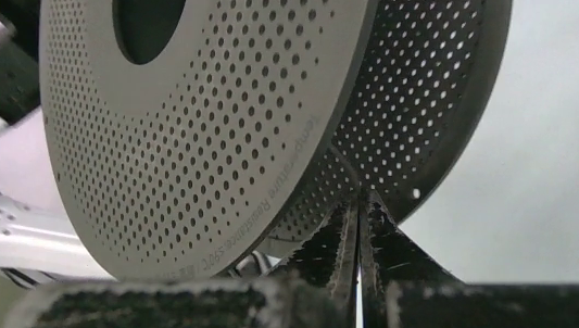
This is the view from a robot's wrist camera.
From this vantage point, how far off is the spot at pixel <447, 158>? Answer in a sentence. -> Looking through the camera, the spot at pixel <447, 158> is about 15.1 centimetres away.
What's the depth of the spot at pixel <269, 59> in this frame? Answer in a sentence. -> The spot at pixel <269, 59> appears at a camera distance of 11.0 centimetres.
Compare the spot at pixel <19, 86> with the spot at pixel <540, 292>: which one is closer to the camera? Answer in a sentence. -> Of the two, the spot at pixel <19, 86> and the spot at pixel <540, 292>, the one nearest the camera is the spot at pixel <540, 292>.
Measure the spot at pixel <447, 158> to the spot at pixel <19, 86>, straight line. Answer in a sentence. -> distance from the spot at pixel <447, 158> to the spot at pixel <19, 86> is roughly 33.8 centimetres
Which is the far one, the spot at pixel <555, 273> or the spot at pixel <553, 34>? Answer in a sentence. -> Looking at the spot at pixel <555, 273> and the spot at pixel <553, 34>, the one further back is the spot at pixel <553, 34>.
In the actual world, the spot at pixel <555, 273> is how far from the spot at pixel <549, 66>? Answer in a sentence. -> In the real scene, the spot at pixel <555, 273> and the spot at pixel <549, 66> are separated by 30.2 centimetres, point to point.
The spot at pixel <549, 66>: less than 100 centimetres from camera? -> Yes
How far apart, point to point, are the spot at pixel <553, 34> and the spot at pixel <540, 292>? Answer in a sentence. -> The spot at pixel <553, 34> and the spot at pixel <540, 292> are 68.0 centimetres apart.
